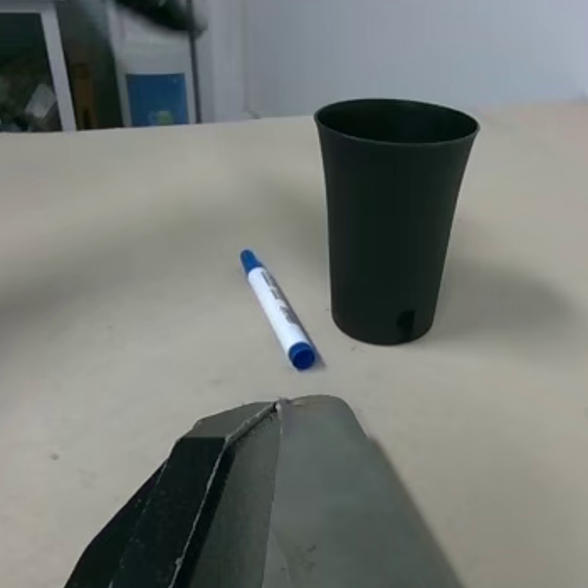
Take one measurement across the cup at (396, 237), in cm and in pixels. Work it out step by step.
Real size: about 12.8 cm
Edges: (396, 101), (396, 343)
Apparent size = 343 - 101 = 242 px
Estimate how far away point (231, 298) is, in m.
0.384
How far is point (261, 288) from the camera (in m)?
0.380
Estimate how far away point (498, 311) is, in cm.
38.7
